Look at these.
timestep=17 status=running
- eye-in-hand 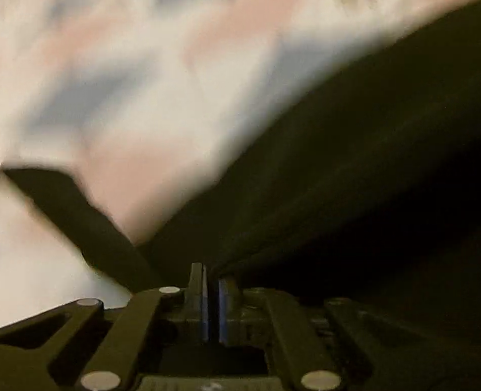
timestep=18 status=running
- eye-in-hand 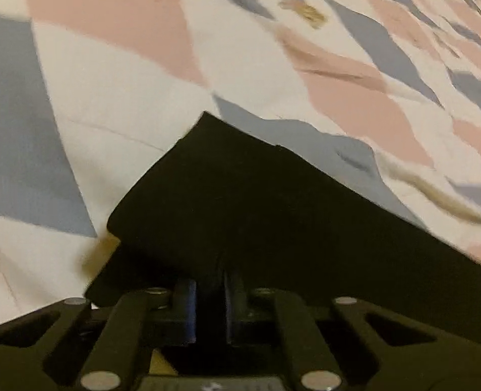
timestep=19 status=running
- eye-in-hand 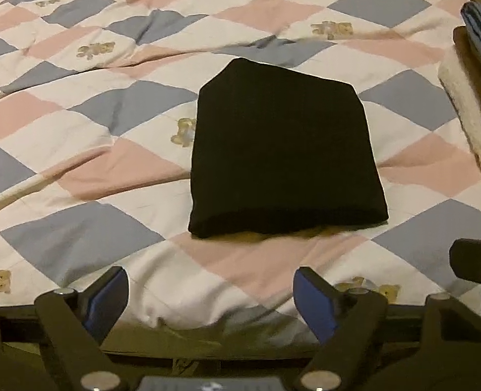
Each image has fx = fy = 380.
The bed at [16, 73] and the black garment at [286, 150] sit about 61.1 cm from each other.
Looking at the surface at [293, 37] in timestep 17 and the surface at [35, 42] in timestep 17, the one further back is the surface at [35, 42] in timestep 17.
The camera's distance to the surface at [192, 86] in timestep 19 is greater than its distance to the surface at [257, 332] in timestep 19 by 16.2 cm.
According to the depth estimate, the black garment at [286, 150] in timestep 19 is 46.0 cm from the camera.
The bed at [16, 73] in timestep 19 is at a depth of 67.0 cm.
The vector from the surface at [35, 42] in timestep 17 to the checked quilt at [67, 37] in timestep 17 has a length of 6.5 cm.
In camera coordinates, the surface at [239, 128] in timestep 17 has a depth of 30.1 cm.
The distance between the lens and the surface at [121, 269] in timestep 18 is 16.7 cm.
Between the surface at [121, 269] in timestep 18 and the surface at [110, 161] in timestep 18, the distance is 6.0 cm.
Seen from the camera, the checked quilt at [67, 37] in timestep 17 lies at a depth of 42.8 cm.
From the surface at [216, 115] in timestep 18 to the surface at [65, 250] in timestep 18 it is 13.4 cm.
